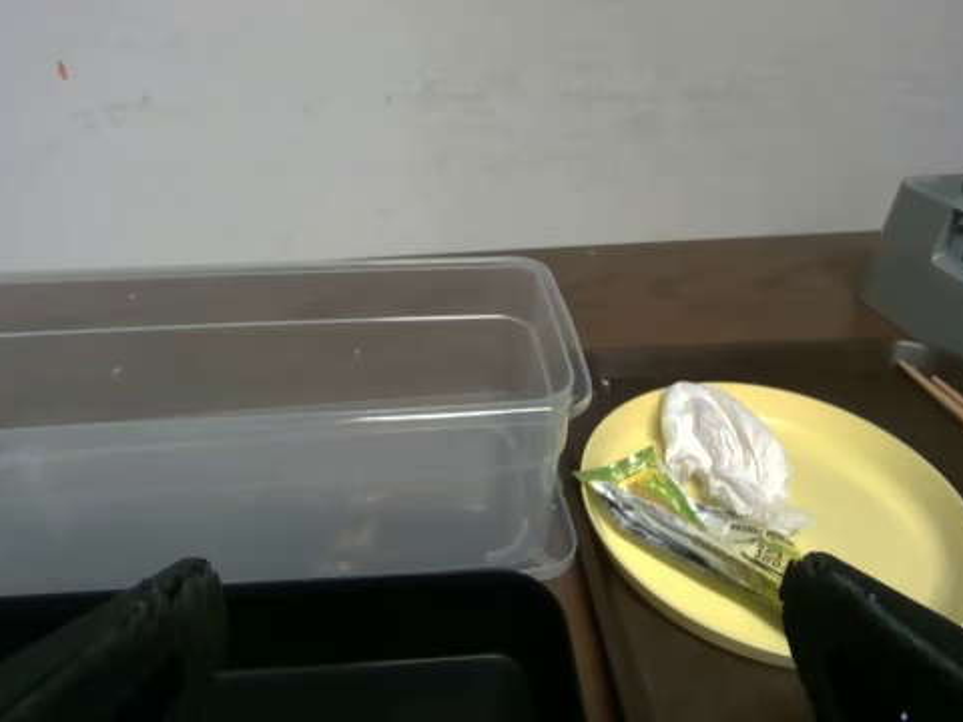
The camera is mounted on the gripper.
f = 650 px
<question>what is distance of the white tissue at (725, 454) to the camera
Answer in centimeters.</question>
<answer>Depth: 33.4 cm.</answer>
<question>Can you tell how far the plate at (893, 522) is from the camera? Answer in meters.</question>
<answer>0.322 m or so.</answer>
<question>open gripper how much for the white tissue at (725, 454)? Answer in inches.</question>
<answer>The white tissue at (725, 454): about 2.9 in.</answer>
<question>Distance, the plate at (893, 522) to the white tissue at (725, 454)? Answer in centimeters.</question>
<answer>It comes to 8.8 cm.</answer>
